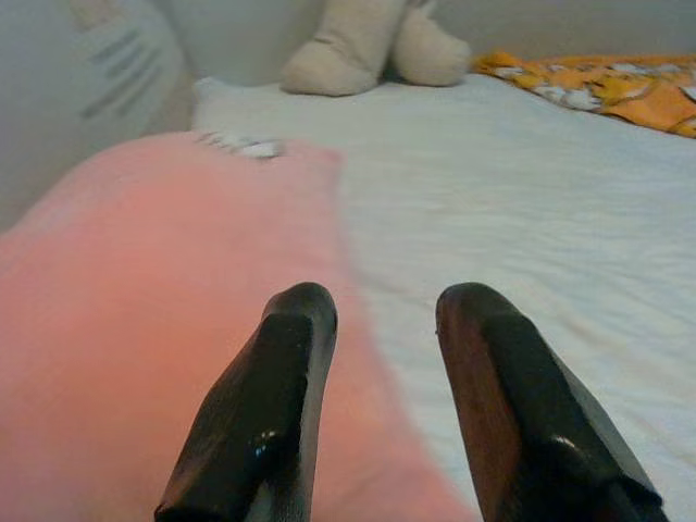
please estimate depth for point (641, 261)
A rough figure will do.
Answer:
It's roughly 48cm from the lens.
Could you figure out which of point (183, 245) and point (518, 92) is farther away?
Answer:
Point (518, 92), by depth.
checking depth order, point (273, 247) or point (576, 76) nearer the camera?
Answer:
Point (273, 247) is in front.
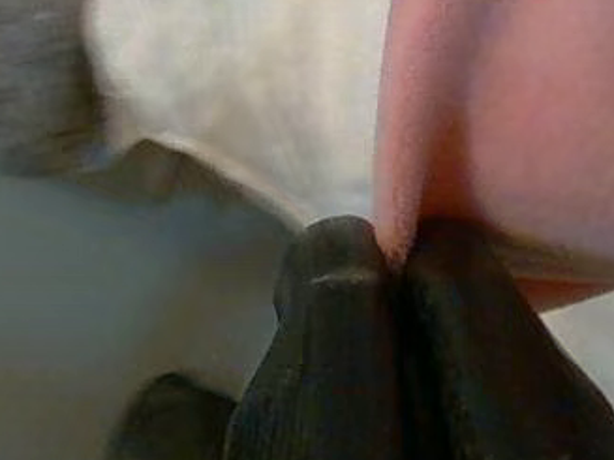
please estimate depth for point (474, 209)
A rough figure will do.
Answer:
It's roughly 8cm from the lens.
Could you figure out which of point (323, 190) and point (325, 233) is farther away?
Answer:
Point (323, 190), by depth.
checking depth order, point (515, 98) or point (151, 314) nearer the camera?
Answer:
Point (515, 98) is in front.
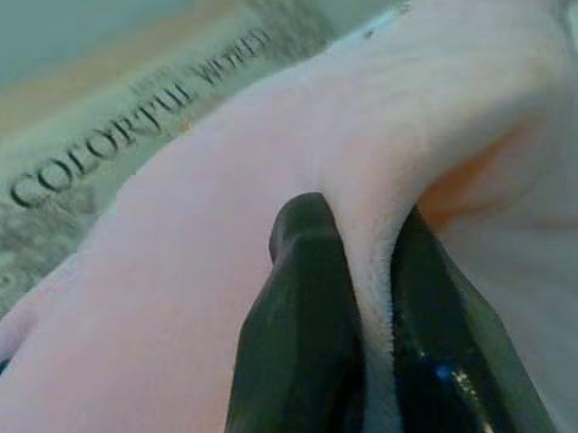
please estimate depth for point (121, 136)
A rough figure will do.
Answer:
It's roughly 88cm from the lens.
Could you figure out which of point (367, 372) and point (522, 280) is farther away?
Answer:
Point (522, 280), by depth.
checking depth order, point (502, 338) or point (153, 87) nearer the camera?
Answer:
Point (502, 338) is in front.
